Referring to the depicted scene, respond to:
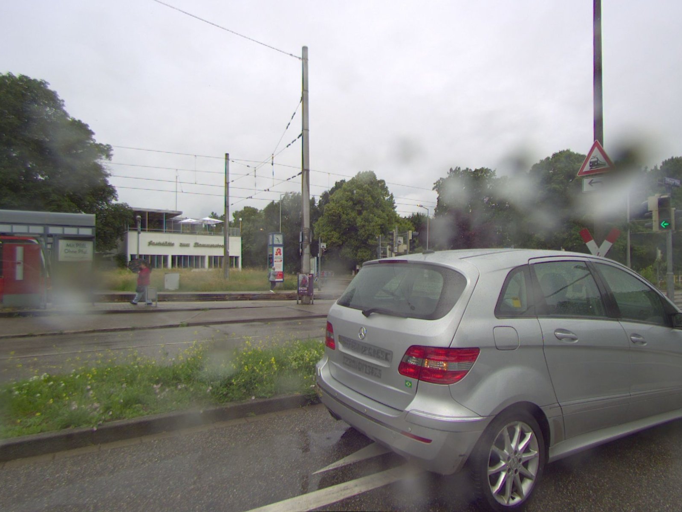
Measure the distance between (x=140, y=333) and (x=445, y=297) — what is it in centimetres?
1554

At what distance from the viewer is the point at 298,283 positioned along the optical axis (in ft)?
58.6

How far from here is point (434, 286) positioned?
2744 mm

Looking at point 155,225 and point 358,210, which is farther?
point 358,210

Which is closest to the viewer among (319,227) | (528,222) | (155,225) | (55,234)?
(55,234)

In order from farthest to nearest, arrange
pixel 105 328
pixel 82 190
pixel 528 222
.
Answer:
pixel 528 222 > pixel 82 190 > pixel 105 328

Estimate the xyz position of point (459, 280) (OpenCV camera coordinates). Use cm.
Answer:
(74, 15, 261)

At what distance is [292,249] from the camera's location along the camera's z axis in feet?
260

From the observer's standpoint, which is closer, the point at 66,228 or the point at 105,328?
the point at 105,328

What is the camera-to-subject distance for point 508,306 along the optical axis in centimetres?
268

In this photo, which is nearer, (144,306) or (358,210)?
(144,306)

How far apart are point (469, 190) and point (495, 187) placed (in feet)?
15.1

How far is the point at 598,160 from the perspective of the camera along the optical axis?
944 centimetres

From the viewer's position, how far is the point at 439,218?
57.1m

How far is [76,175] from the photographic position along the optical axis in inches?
1604

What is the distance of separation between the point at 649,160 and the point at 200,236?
47934 millimetres

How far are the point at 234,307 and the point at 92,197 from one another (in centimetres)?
3448

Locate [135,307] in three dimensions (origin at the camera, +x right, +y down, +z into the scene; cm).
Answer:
(-702, 170, 1446)

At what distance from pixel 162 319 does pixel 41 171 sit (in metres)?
39.0

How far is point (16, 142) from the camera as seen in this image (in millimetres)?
36597

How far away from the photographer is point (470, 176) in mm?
78213

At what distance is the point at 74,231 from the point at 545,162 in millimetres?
14271

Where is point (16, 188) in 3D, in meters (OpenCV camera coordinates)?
(-28.83, -5.73, 37.86)
